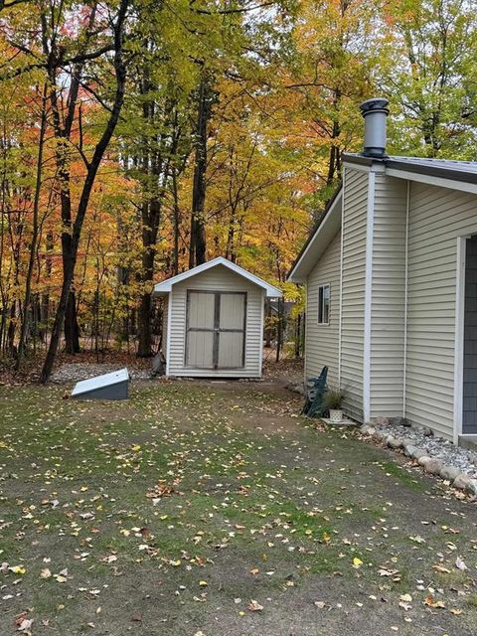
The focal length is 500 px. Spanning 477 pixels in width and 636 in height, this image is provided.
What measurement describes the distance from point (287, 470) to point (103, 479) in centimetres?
179

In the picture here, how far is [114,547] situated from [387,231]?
5649 millimetres

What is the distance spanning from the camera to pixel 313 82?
41.9 feet

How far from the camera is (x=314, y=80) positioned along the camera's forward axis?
501 inches

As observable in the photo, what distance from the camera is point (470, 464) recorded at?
5.01 m

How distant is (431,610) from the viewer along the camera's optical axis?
2582mm

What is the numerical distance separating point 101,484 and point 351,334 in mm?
4723

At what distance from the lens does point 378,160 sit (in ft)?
23.2

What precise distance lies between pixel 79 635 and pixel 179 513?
4.97 ft

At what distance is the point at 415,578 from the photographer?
2.90 meters

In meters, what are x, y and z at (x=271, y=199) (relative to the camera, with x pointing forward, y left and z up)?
(15.95, -1.07, 3.82)

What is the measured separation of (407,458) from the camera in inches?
219

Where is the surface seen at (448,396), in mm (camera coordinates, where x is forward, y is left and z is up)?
(5973, -2530, -939)

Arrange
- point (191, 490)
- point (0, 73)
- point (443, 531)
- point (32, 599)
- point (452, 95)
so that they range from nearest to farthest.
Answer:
point (32, 599), point (443, 531), point (191, 490), point (0, 73), point (452, 95)

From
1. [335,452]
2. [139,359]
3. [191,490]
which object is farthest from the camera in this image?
[139,359]

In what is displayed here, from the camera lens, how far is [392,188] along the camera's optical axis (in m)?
7.18

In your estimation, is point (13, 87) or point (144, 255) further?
point (144, 255)

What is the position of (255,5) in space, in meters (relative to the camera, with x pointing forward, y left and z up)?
(8.49, -0.30, 5.35)

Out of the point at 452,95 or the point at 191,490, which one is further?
the point at 452,95

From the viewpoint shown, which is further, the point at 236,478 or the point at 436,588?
the point at 236,478

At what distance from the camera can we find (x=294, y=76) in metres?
9.73

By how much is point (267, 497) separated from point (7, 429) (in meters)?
3.89

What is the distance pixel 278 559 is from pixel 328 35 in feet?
43.7
